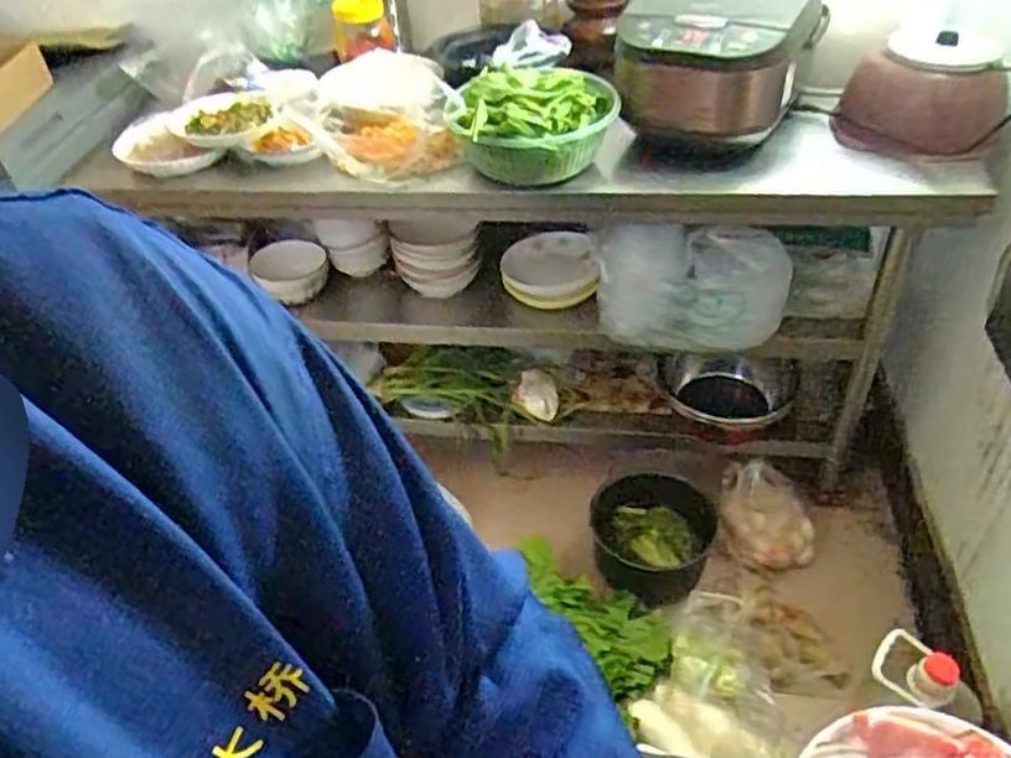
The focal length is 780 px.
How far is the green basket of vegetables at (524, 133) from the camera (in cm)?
115.1
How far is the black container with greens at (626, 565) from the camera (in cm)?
156.5
